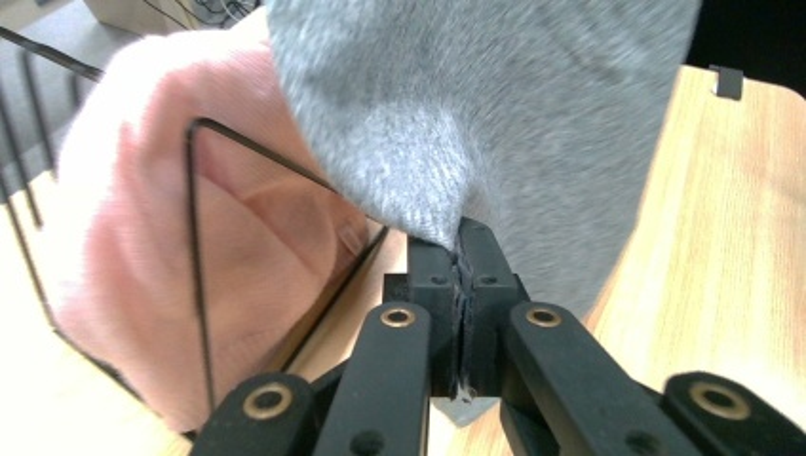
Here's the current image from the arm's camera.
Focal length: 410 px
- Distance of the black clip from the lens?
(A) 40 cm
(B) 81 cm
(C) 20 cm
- A
